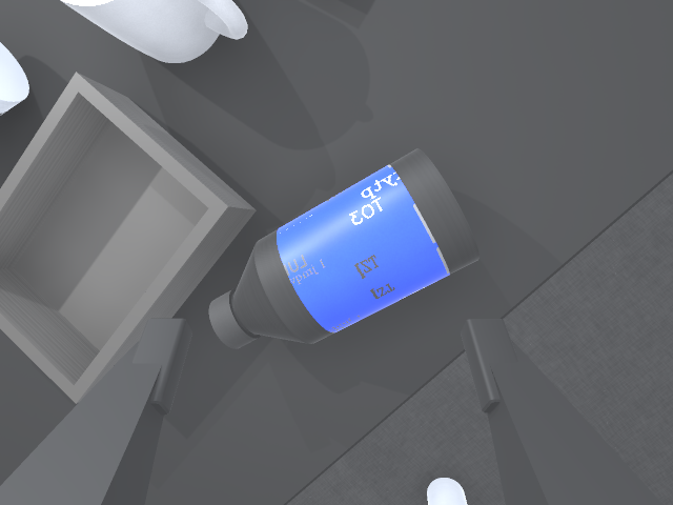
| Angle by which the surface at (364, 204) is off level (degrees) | 35° |
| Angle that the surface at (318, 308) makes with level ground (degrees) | 26° |
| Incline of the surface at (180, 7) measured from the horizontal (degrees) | 89° |
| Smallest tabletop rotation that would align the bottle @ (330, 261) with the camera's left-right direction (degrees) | 29° |
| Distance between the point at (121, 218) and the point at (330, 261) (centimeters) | 16 cm |
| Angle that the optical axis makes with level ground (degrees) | 80° |
